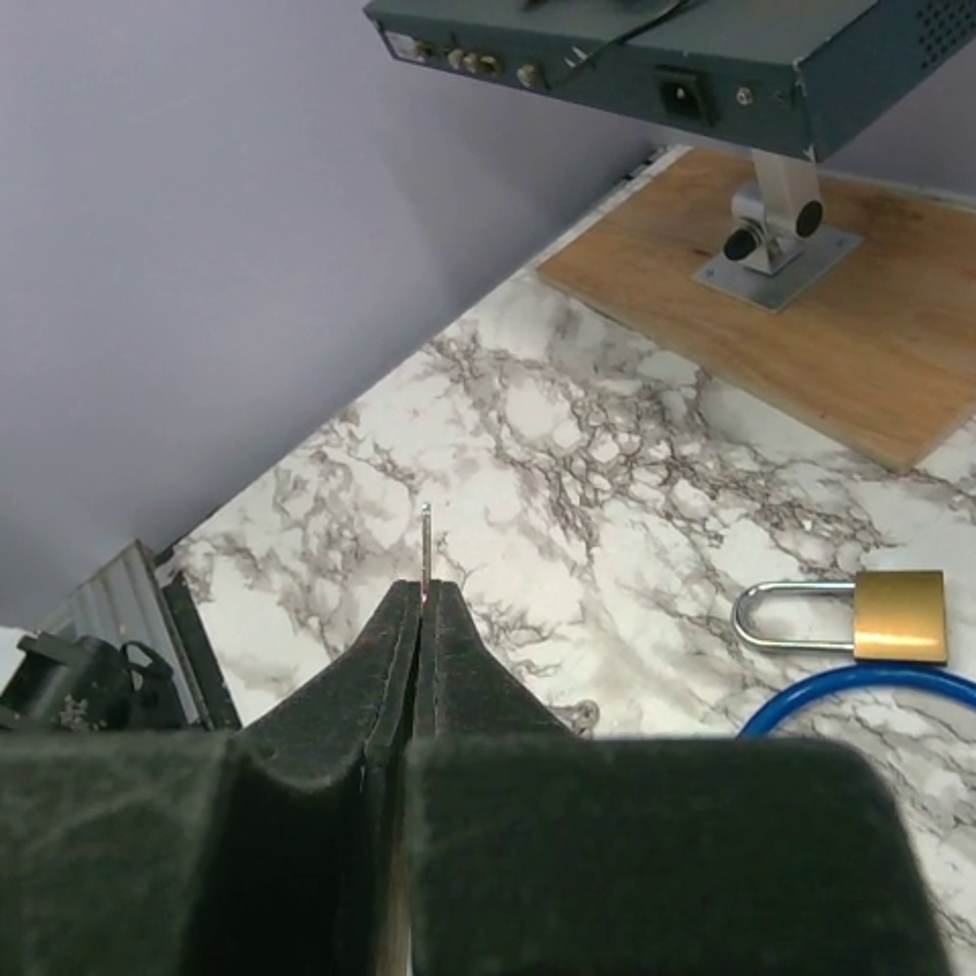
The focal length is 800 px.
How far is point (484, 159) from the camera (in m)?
0.849
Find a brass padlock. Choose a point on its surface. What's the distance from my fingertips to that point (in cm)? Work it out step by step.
Where the fingertips would meet: at (428, 598), depth: about 14.9 cm
Brass padlock: at (899, 619), depth: about 43.8 cm
Forward = object depth - fingertip depth = 43.8 - 14.9 = 28.9 cm
Right of the fingertips: about 24.8 cm
Down from the fingertips: about 5.0 cm
Straight-line distance = sqrt(forward^2 + right^2 + down^2) = sqrt(28.9^2 + 24.8^2 + 5.0^2) = 38.4 cm
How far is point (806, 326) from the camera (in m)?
0.610
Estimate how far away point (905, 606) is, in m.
0.440
